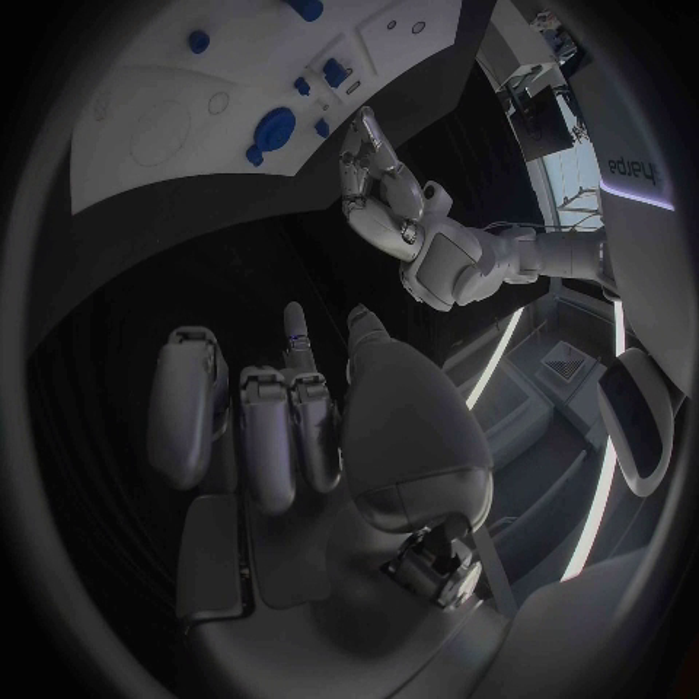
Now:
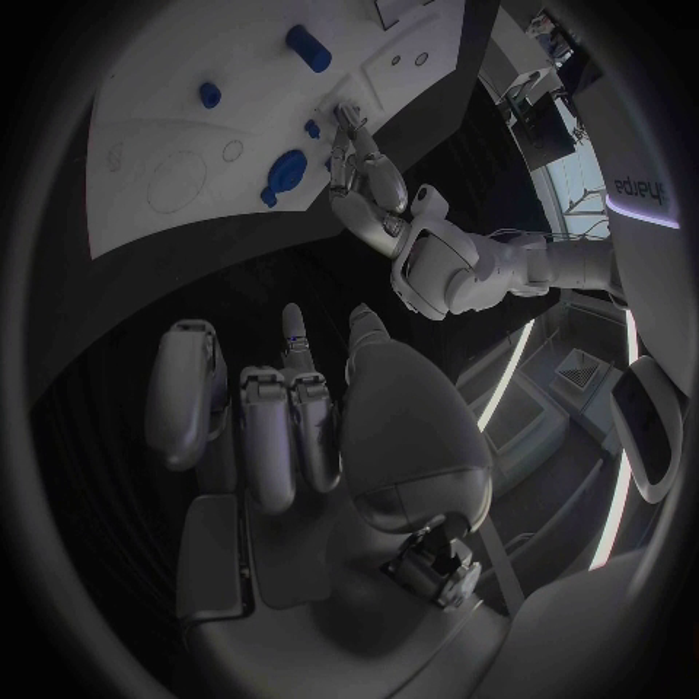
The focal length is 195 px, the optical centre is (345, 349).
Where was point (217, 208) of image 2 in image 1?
[201, 164]
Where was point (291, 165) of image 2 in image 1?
[279, 122]
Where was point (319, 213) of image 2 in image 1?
[308, 180]
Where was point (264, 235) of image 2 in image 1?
[250, 198]
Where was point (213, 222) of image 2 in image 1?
[196, 179]
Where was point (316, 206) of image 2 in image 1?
[305, 172]
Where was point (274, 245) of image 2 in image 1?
[261, 211]
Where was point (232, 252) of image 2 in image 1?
[216, 215]
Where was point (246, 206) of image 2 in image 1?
[231, 163]
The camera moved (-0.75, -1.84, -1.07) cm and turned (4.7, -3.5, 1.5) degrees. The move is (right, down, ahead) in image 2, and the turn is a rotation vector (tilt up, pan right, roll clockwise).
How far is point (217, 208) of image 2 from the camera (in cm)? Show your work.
In image 1: (201, 164)
Lens distortion: too large to triangulate
Estimated depth ~ 19.3 cm
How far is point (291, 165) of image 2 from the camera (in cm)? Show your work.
In image 1: (279, 122)
Lens distortion: too large to triangulate
Estimated depth ~ 21.1 cm
